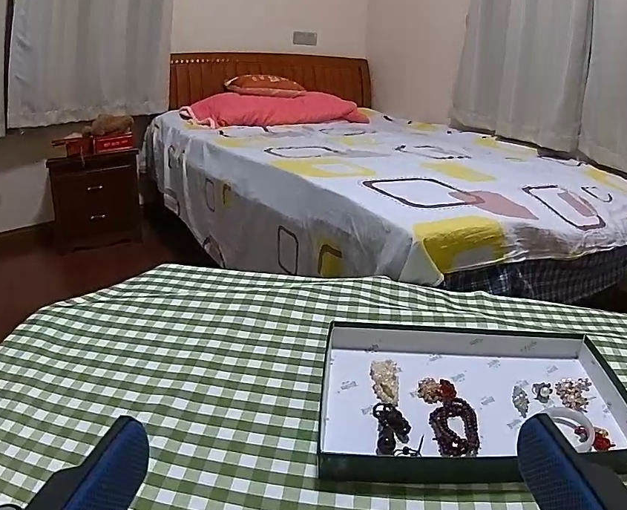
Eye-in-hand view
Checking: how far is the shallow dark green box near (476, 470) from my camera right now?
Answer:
13.0 inches.
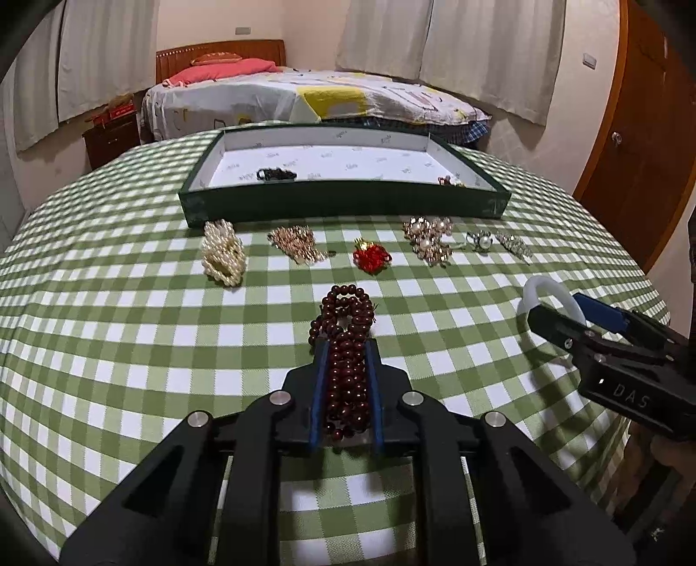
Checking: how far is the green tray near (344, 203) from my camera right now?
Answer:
8.7 inches.
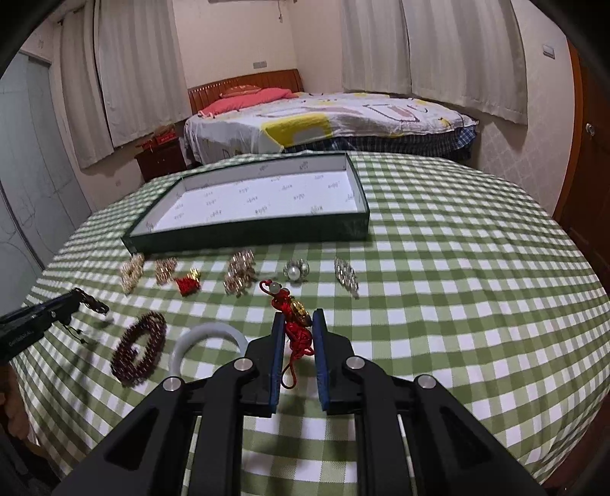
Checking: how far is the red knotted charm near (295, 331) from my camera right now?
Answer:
4.8 inches.
